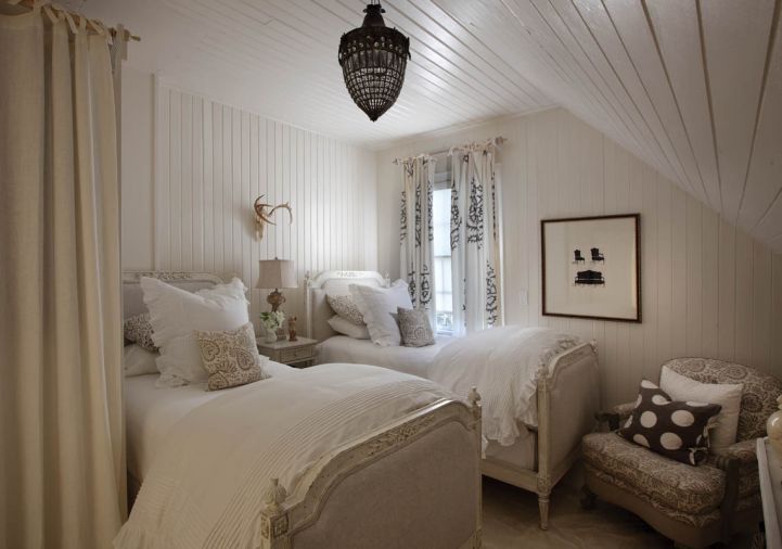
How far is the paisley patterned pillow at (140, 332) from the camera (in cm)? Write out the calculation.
Endpoints: (145, 312), (145, 349)
Real size ~ 21.2 cm
Size in the image = 349 - 312 = 37 px
Focal length ~ 410 px
Distance from the camera = focal length * real size / size in the image = 410 * 21.2 / 37 = 234.9 cm
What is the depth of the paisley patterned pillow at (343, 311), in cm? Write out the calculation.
Endpoints: (326, 296), (365, 325)
Real size ~ 44.3 cm
Size in the image = sqrt((365 - 326)**2 + (325 - 296)**2) = 49 px
Distance from the camera = focal length * real size / size in the image = 410 * 44.3 / 49 = 370.7 cm
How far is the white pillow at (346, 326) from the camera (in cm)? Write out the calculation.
Endpoints: (327, 321), (369, 335)
Real size ~ 40.2 cm
Size in the image = sqrt((369 - 327)**2 + (335 - 321)**2) = 44 px
Distance from the camera = focal length * real size / size in the image = 410 * 40.2 / 44 = 374.6 cm
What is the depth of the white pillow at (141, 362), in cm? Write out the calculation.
Endpoints: (123, 354), (158, 354)
Real size ~ 19.5 cm
Size in the image = 158 - 123 = 35 px
Distance from the camera = focal length * real size / size in the image = 410 * 19.5 / 35 = 228.4 cm
